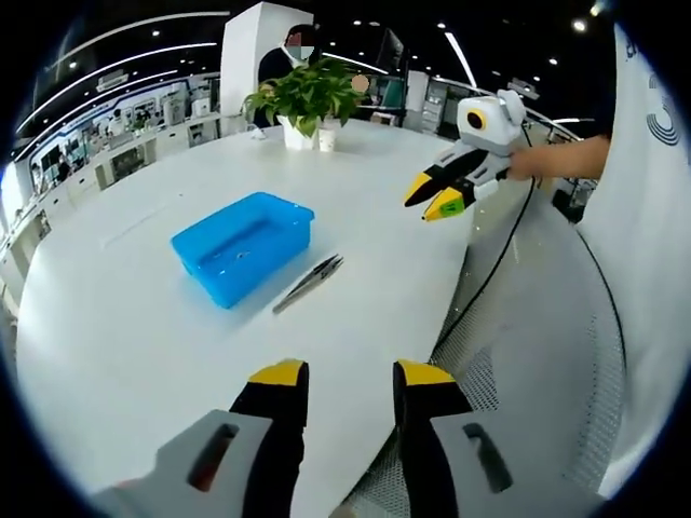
**What distance is point column 341, row 124 from the camera at, in mm? Use a full sentence.**
The distance from the camera to point column 341, row 124 is 682 mm.

**Is point column 299, row 179 nearer the camera than point column 395, row 282 is?**
Nope

**Report the depth value at point column 405, row 85. (Unit: mm) Use a full sentence.**
Judging by eye, point column 405, row 85 is 1410 mm from the camera.

**How much further from the camera does point column 298, row 108 appear to be than point column 536, row 195, in mm? Use a full sentence.**
Depth-wise, point column 298, row 108 exceeds point column 536, row 195 by 310 mm.

**how far away is point column 405, row 150 from the camera in this shot
(Unit: mm) Use a full sentence.**
The camera sees point column 405, row 150 at a depth of 897 mm.

**Estimate the distance that separates point column 341, row 124 and point column 298, row 108. (Unit: mm) Use a full sentence.**
The segment joining point column 341, row 124 and point column 298, row 108 has a length of 166 mm.

